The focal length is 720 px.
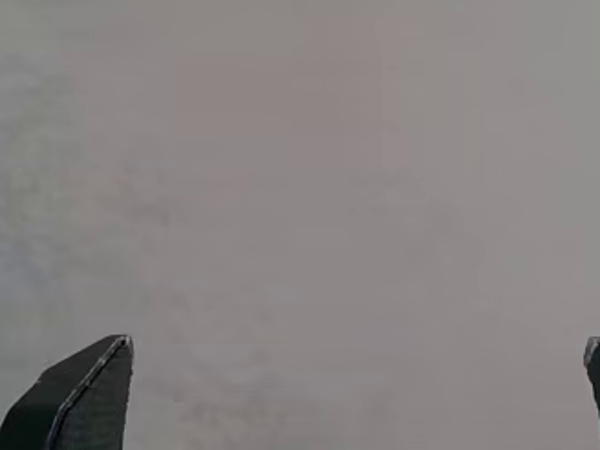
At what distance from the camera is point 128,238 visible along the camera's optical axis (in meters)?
0.185

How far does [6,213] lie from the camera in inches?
7.35

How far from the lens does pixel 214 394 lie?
0.158 metres

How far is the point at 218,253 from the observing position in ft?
0.599

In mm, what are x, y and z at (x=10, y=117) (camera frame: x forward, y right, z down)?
(208, -84, -31)

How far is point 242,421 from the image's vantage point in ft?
0.507

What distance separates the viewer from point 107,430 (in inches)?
3.60

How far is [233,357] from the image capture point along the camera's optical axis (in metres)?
0.164

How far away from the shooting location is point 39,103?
0.213 meters

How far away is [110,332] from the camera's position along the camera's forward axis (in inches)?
6.58

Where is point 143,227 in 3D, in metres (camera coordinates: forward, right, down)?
(0.187, -0.041, 0.001)
